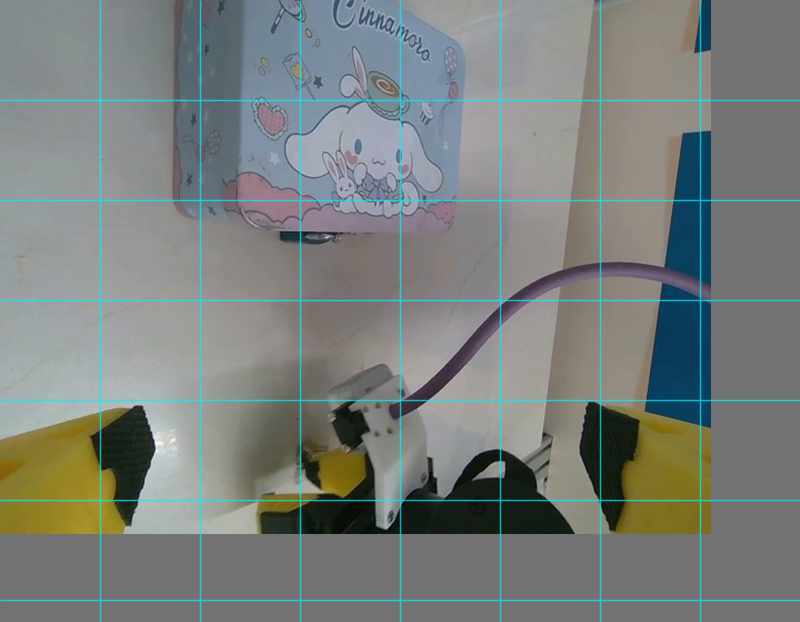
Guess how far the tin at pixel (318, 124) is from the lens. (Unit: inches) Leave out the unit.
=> 8.5
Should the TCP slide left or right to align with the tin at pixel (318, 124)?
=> left
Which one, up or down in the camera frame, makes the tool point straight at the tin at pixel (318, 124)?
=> up
